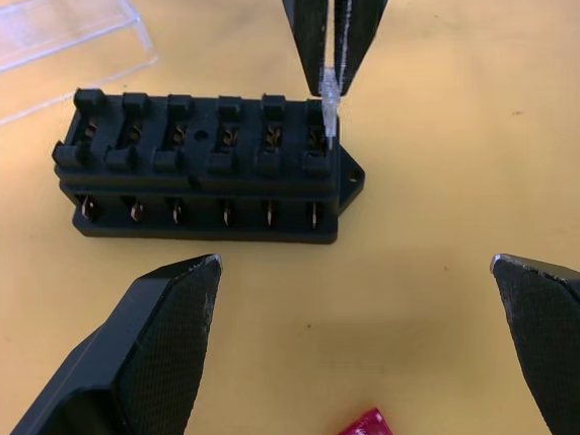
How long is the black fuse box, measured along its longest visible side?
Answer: 9.6 cm.
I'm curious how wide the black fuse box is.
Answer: 4.6 cm.
